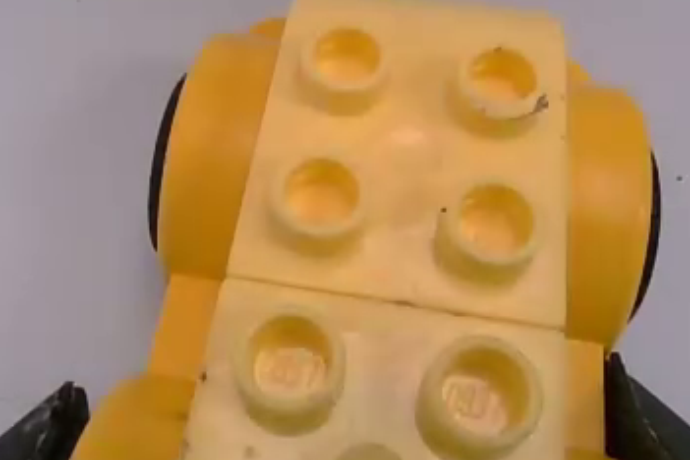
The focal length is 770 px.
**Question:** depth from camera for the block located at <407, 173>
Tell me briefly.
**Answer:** Around 7.5 centimeters.

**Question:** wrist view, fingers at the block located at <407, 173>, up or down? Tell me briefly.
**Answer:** Up, toward the block located at <407, 173>.

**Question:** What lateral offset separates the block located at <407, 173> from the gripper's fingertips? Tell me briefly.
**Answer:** Approximately 0.9 centimeters to the right.

